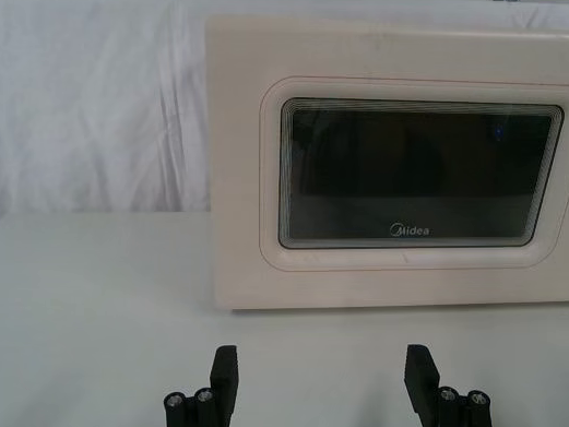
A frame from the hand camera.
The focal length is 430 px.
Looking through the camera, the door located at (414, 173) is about 349 millimeters away.
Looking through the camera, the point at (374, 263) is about 374 millimeters away.
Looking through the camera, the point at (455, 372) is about 337 millimeters away.
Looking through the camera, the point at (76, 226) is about 579 millimeters away.
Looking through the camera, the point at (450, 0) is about 634 millimeters away.
